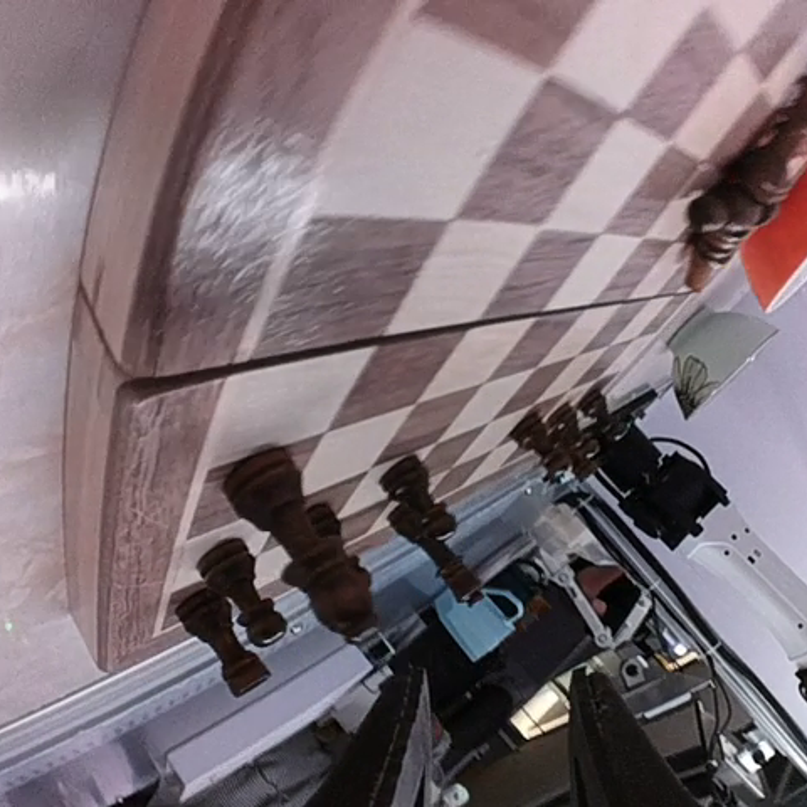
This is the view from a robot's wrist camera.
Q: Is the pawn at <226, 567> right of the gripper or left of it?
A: Left.
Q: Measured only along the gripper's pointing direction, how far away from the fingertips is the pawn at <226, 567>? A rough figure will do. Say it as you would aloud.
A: Four centimetres.
